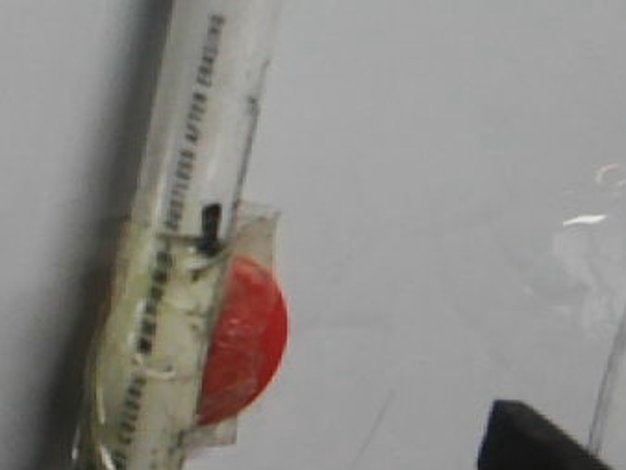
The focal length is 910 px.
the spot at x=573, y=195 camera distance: 19.8 cm
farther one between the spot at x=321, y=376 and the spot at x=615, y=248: the spot at x=615, y=248
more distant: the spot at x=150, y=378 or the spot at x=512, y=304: the spot at x=512, y=304
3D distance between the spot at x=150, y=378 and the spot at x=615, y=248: 12.5 cm
